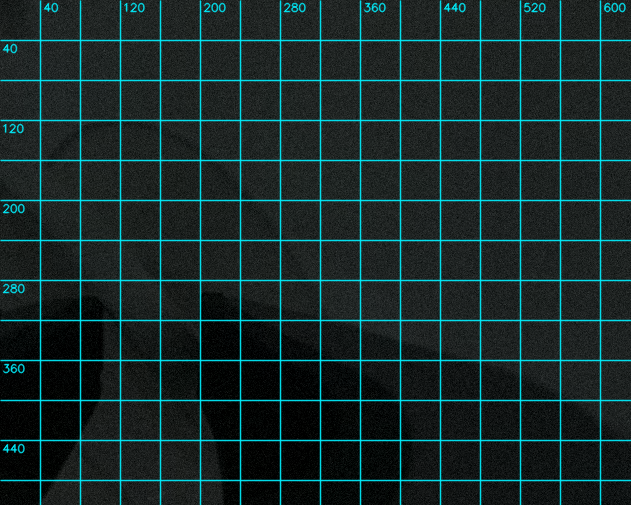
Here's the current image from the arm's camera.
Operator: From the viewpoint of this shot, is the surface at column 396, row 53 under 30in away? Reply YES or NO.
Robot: YES
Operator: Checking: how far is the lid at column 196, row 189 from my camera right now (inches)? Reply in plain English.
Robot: Somewhere near 7.2in.
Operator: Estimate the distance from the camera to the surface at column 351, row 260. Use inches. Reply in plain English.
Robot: Roughly 21.5in.
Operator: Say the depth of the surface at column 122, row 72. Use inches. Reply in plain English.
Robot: It's roughly 17.6in from the lens.
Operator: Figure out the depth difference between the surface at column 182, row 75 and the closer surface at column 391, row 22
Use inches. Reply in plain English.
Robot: Roughly 3.7in.
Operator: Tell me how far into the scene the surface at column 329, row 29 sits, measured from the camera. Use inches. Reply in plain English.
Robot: 13.7in, roughly.
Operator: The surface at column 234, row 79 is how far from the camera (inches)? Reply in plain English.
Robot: Around 16.3in.
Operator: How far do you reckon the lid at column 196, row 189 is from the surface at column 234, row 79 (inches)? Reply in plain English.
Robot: Roughly 11.6in.
